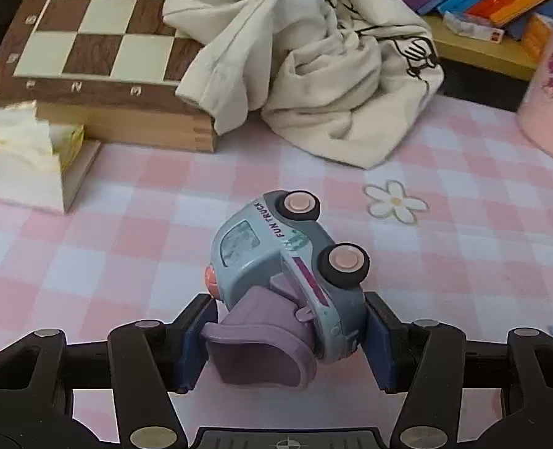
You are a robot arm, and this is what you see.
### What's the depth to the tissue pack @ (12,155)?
about 20.9 cm

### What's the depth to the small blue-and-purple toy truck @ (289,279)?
about 12.9 cm

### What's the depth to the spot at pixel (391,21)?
about 29.7 cm

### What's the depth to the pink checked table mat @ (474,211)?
about 27.2 cm

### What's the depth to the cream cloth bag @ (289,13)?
about 24.3 cm

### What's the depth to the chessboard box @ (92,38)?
about 24.3 cm

